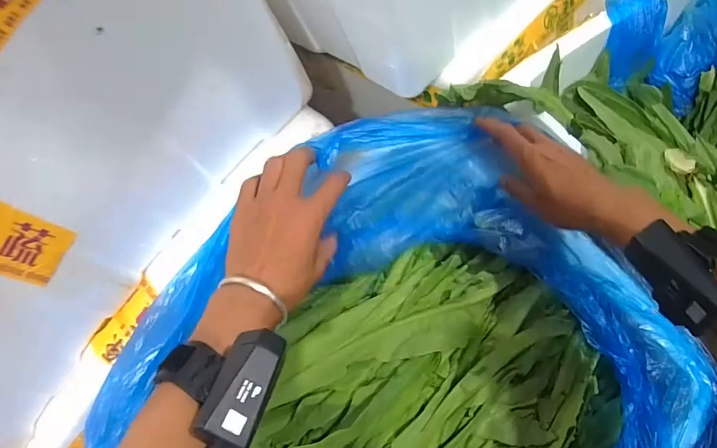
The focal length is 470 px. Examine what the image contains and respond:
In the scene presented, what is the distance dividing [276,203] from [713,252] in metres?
0.313

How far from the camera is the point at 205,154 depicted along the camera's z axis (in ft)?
1.355

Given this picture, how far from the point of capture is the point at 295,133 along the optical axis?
0.479 m

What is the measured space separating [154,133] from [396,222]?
22.1 centimetres

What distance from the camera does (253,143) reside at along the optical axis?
1.515 feet

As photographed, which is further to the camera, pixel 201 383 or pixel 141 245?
pixel 141 245

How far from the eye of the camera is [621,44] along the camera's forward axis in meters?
0.524

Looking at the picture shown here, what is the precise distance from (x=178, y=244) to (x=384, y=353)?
0.806 ft

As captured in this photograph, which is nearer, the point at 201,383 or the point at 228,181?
the point at 201,383

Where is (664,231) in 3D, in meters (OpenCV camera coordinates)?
(0.183, -0.006, 0.237)

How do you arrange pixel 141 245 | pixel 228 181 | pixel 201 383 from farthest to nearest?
1. pixel 228 181
2. pixel 141 245
3. pixel 201 383

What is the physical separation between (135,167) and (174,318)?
0.137m

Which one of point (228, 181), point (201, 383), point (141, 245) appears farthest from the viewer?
point (228, 181)

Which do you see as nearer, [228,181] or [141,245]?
[141,245]

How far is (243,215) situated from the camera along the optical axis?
1.195 feet

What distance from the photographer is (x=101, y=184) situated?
33.2cm

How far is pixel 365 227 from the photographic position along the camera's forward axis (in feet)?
1.371

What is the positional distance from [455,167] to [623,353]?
230 millimetres

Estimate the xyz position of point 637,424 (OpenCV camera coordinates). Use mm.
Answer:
(252, 162, 329)

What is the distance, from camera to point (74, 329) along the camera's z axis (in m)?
0.408

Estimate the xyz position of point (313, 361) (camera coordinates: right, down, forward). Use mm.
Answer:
(-40, 123, 401)

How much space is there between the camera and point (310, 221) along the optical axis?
354 mm

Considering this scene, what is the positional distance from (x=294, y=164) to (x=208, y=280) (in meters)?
0.125
